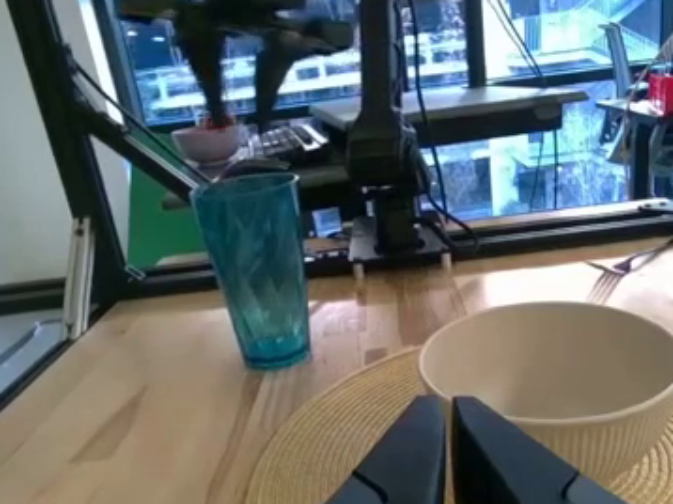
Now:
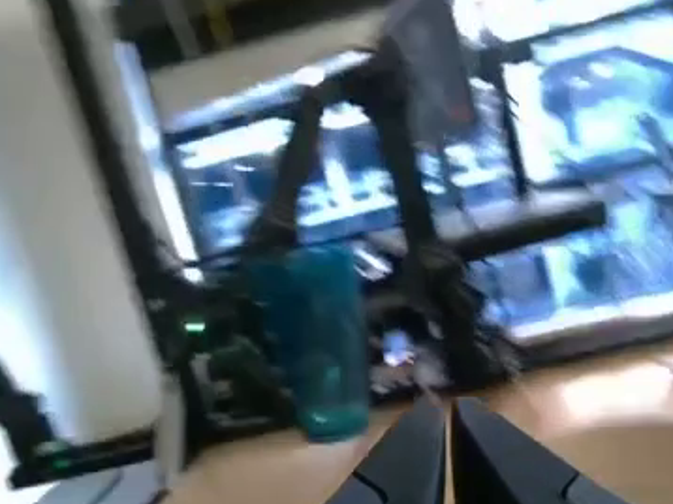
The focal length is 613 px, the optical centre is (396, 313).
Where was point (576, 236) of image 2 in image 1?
[524, 138]
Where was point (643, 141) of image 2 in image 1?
[603, 55]
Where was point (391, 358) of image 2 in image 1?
[322, 231]
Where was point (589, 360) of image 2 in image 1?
[521, 252]
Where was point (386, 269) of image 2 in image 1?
[327, 142]
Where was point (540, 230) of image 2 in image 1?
[492, 121]
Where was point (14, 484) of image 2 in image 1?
out of view
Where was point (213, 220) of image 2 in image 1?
[145, 78]
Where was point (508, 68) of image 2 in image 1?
out of view
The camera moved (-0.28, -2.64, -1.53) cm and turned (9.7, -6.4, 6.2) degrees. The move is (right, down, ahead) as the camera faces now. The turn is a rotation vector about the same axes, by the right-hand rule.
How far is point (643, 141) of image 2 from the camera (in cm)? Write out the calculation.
Same point in image 1: (603, 55)
Lens distortion: small
With the camera's turn undone = (603, 55) rotated by (-9.7, 6.4, -6.2) degrees = (644, 138)
Disparity in y = 138 - 141 = -3 px, too small to triangulate
Estimated depth ≈ 351.0 cm
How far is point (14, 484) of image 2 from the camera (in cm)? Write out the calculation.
Same point in image 1: out of view, so can't triangulate
Estimated depth ≈ 82.5 cm
